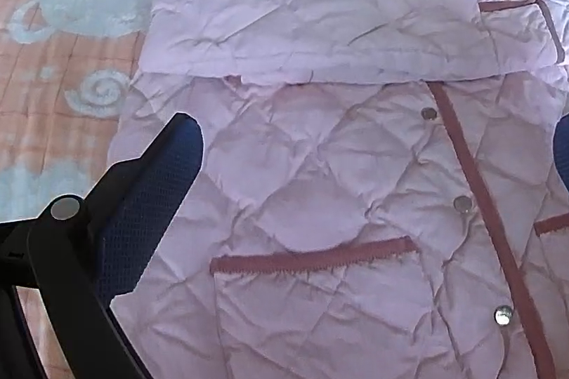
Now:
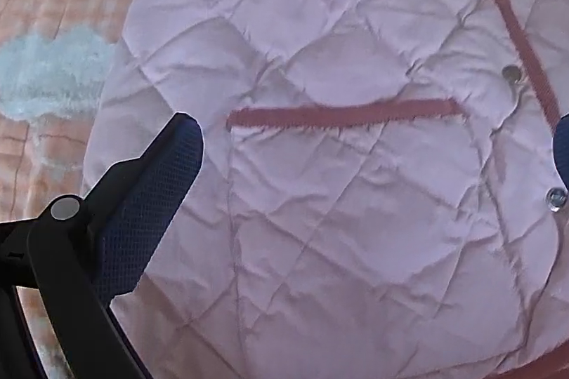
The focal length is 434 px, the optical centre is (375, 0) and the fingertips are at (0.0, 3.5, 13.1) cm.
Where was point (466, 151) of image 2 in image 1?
[419, 286]
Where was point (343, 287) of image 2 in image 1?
out of view
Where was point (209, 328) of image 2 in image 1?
out of view
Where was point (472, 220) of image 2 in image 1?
[426, 342]
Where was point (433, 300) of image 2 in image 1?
out of view
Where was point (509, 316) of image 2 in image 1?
out of view
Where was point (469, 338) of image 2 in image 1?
out of view
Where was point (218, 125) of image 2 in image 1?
[202, 271]
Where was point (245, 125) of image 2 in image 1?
[226, 271]
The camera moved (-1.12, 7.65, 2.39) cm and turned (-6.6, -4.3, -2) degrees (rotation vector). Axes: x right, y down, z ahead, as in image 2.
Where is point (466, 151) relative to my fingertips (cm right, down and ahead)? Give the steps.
Same point in image 1: (419, 286)
Lens distortion: too large to triangulate
Depth by eye ≈ 24.5 cm
Right of the camera ≈ 5.4 cm
Down from the camera ≈ 9.1 cm
Offset = (right, down, depth) - fingertips = (5.4, 9.1, 24.5) - (0.0, 3.5, 13.1) = (5.4, 5.6, 11.4) cm
If I closed now, would that point be between the fingertips? no
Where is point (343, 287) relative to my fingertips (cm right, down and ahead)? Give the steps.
Same point in image 1: out of view, so can't triangulate
Depth by eye ≈ 18.0 cm
Right of the camera ≈ -1.6 cm
Down from the camera ≈ 14.2 cm
Offset = (right, down, depth) - fingertips = (-1.6, 14.2, 18.0) - (0.0, 3.5, 13.1) = (-1.6, 10.7, 4.9) cm
If I closed now, would that point be between the fingertips? no
